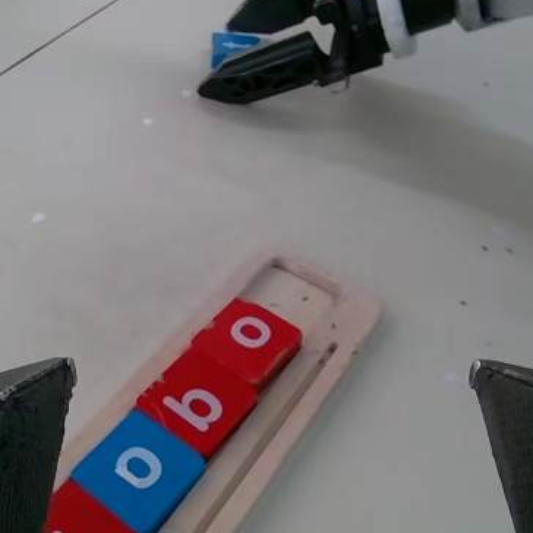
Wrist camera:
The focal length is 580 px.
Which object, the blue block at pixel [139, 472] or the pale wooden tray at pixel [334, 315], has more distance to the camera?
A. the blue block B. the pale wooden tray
B.

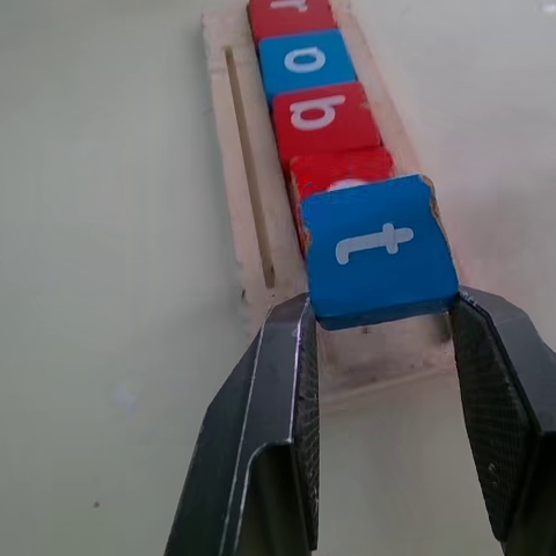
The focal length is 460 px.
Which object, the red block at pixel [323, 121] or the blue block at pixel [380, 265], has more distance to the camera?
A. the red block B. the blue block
A.

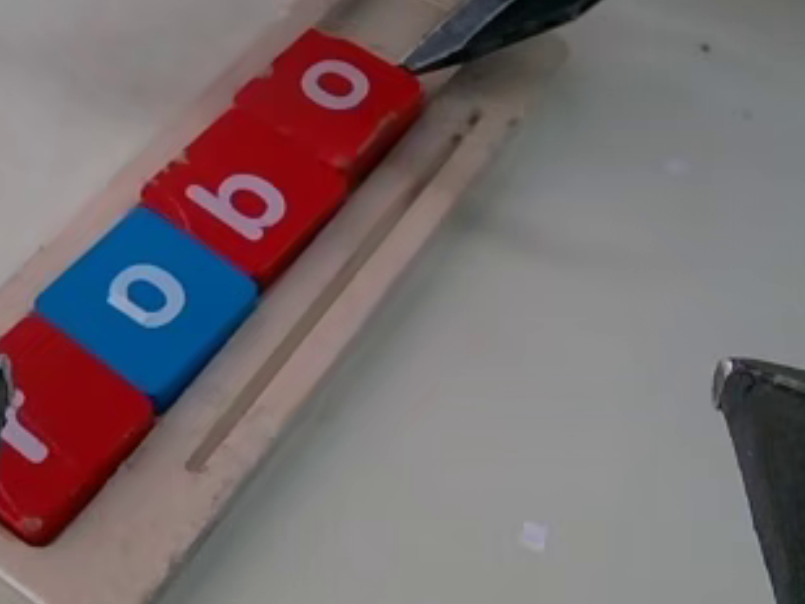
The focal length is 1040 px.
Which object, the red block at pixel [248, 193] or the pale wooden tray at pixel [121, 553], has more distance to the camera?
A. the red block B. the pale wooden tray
A.

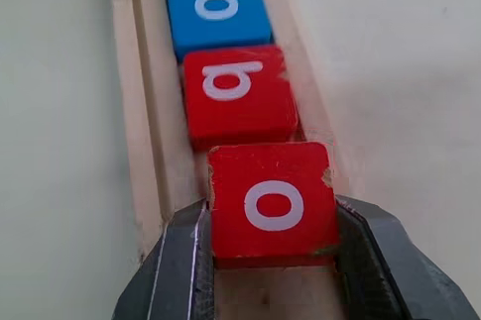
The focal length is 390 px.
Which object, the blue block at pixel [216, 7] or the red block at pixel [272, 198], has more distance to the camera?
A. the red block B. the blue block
B.

